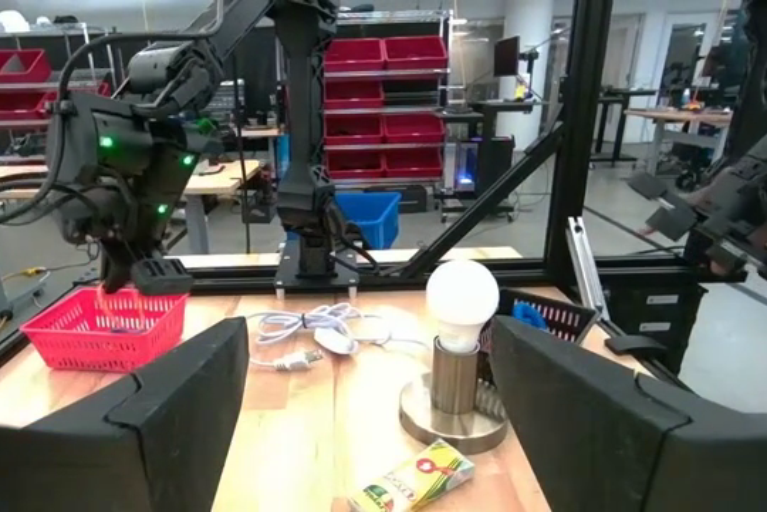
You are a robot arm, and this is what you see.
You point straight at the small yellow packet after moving 6.5 cm to the right and 21.0 cm down.
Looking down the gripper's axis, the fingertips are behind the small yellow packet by 16.9 cm.
